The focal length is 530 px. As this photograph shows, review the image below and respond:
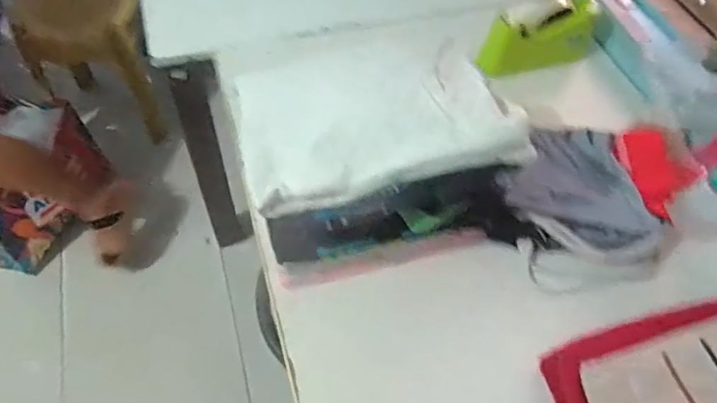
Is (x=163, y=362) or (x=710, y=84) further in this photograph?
(x=163, y=362)

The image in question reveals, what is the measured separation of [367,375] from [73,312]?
985mm

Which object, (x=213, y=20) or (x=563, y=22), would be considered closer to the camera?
(x=563, y=22)

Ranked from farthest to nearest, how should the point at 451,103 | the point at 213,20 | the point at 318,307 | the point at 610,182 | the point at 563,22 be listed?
the point at 213,20
the point at 563,22
the point at 610,182
the point at 318,307
the point at 451,103

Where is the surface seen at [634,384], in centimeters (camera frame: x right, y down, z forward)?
(28.5, 18.6, 55.6)

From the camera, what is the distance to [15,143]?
116.9cm

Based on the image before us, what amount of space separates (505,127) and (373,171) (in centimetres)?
13.9

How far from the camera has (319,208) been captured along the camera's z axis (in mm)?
535

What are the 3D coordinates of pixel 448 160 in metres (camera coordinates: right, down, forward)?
(0.092, -0.043, 0.532)

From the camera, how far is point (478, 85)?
545 mm

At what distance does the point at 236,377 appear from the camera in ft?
4.461

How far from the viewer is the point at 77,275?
54.27 inches

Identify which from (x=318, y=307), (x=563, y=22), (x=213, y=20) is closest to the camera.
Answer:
(x=318, y=307)

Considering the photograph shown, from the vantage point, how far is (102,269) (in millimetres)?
1387

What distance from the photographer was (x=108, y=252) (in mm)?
1386

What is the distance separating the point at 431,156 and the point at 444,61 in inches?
4.87

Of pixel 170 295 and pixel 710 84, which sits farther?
pixel 170 295

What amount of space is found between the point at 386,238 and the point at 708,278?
1.574 ft

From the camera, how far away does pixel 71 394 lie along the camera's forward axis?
4.167 ft

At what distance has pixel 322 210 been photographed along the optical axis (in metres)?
0.541

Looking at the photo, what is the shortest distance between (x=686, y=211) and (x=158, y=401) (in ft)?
3.916

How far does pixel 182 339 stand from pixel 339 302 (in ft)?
2.721

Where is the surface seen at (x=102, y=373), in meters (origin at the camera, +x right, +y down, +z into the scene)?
(-0.611, 0.406, 1.304)
